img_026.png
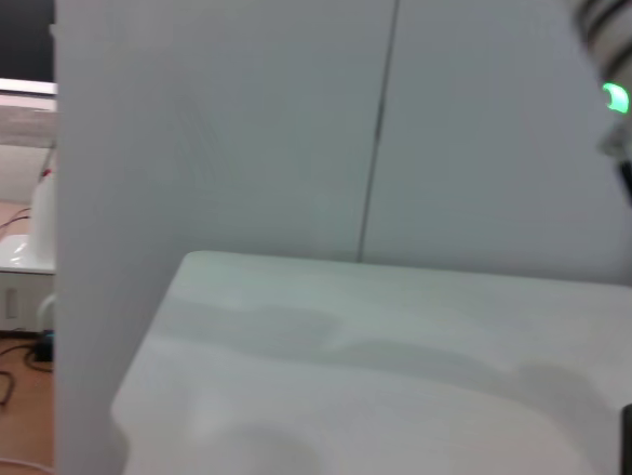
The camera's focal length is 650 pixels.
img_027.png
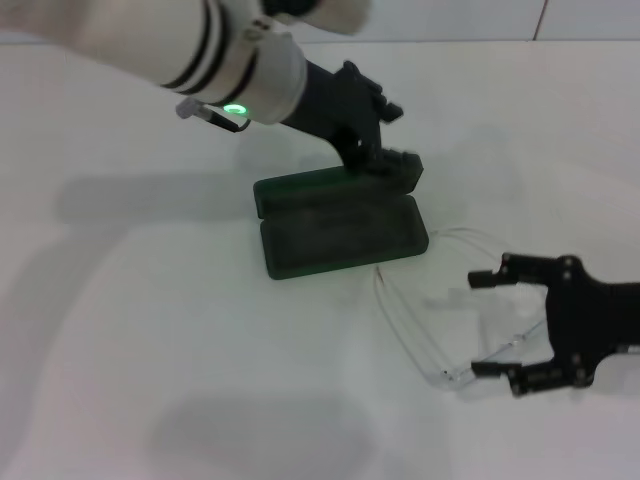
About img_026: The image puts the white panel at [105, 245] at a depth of 82.8 cm.
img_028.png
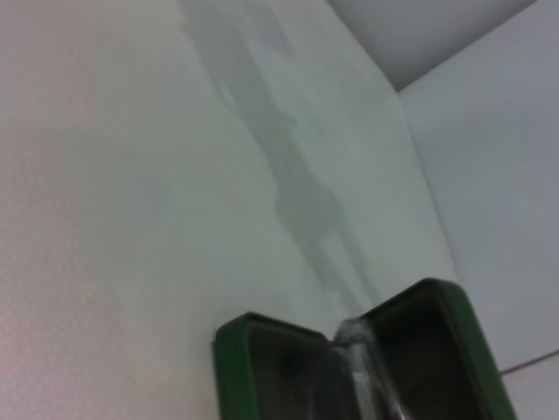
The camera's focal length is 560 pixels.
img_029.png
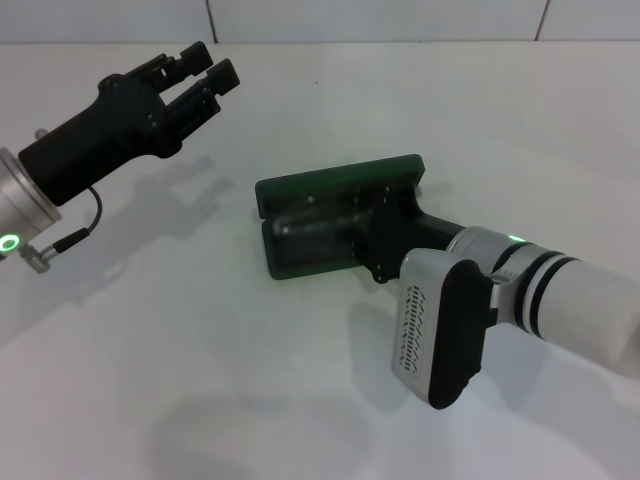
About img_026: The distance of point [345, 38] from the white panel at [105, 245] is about 39.0 cm.
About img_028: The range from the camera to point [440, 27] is 69.9 cm.
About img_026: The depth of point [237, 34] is 75.9 cm.
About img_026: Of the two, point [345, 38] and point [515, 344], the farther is point [345, 38].
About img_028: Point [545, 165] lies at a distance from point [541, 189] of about 2.6 cm.
